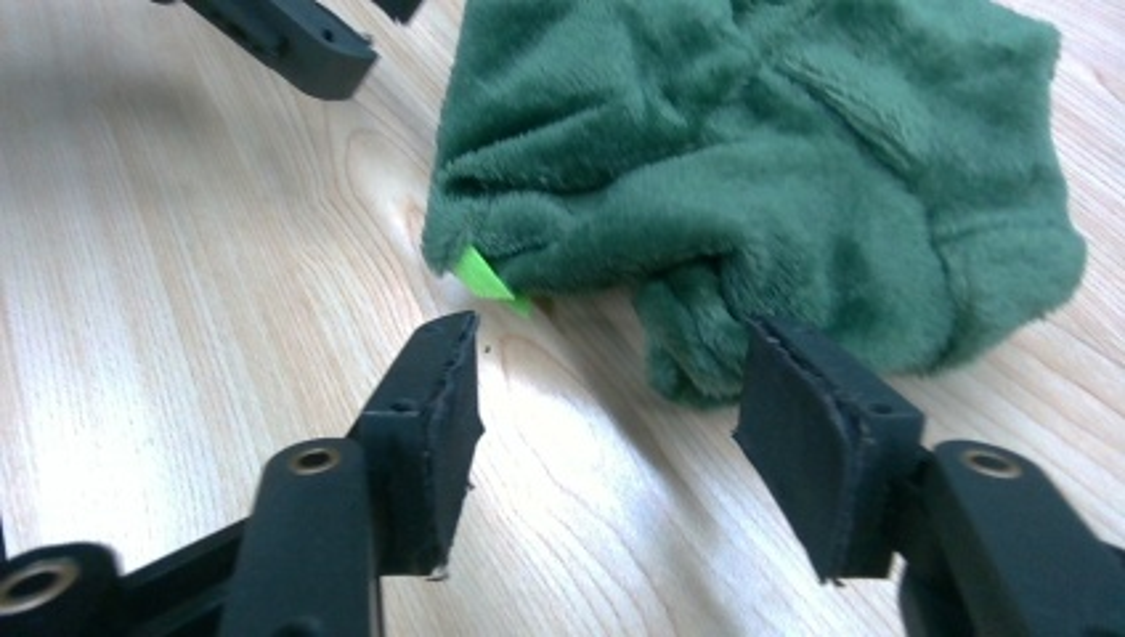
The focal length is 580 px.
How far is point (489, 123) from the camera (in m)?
0.14
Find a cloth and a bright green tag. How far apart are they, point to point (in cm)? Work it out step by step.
Cloth: pixel (776, 157), depth ≈ 12.3 cm
Bright green tag: pixel (473, 272), depth ≈ 13.8 cm
Gap in the image plane ≈ 7.1 cm
Depth gap = 13.8 - 12.3 = 1.5 cm
Total distance = sqrt(gap in the image plane^2 + depth gap^2) = sqrt(7.1^2 + 1.5^2) = 7.3 cm
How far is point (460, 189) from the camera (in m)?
0.14
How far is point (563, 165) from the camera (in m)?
0.13
